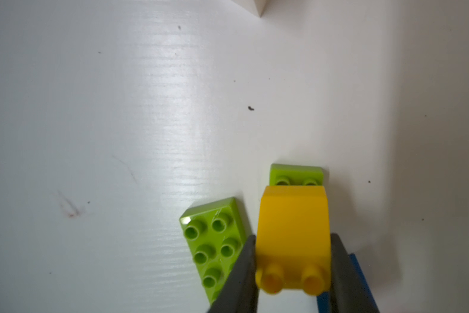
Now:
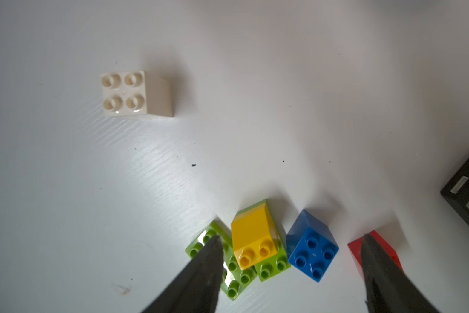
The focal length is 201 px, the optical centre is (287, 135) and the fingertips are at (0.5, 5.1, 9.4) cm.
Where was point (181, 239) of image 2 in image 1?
[181, 194]
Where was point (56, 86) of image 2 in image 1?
out of view
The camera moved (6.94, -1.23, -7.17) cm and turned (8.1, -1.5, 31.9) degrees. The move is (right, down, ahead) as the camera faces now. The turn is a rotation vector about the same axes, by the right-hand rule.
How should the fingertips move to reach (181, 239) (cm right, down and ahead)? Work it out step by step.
Same point in image 1: (181, 194)
Lens distortion: small
With the camera's turn undone = (181, 194) rotated by (-8.1, 1.5, -31.9) degrees = (238, 274)
Shift in x = 238 − 181 = 57 px
Pixels from centre = 238 − 287 = -49 px
Depth = (focal length × move right − pixels from centre × move ahead) ÷ shift = (201 × 6.94 − (-49) × (-7.17)) ÷ 57 = (1394.94 − 351.33) ÷ 57 = 1043.61 ÷ 57 = 18.3 cm
Right of the camera ≈ -9.7 cm
Down from the camera ≈ 8.8 cm
From the fingertips = (right, down, depth) − fingertips = (-9.7, 8.8, 18.3) − (0.5, 5.1, 9.4) = (-10.2, 3.7, 8.9) cm
Would the fingertips close on that exact spot? no
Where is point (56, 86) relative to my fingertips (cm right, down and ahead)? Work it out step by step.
Same point in image 1: out of view, so can't triangulate
Depth by eye ≈ 17.7 cm
Right of the camera ≈ -20.4 cm
Down from the camera ≈ -4.1 cm
From the fingertips = (right, down, depth) − fingertips = (-20.4, -4.1, 17.7) − (0.5, 5.1, 9.4) = (-20.9, -9.2, 8.3) cm
Would the fingertips close on that exact spot? no
